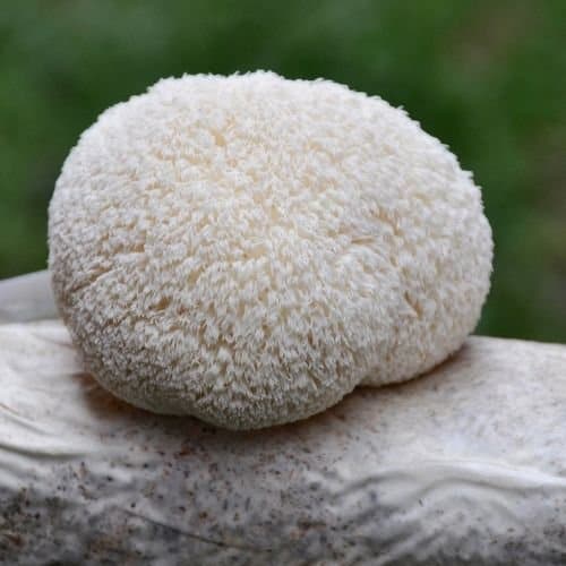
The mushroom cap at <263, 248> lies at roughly 39.2cm from the camera.
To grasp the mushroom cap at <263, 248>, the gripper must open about 11.8cm.
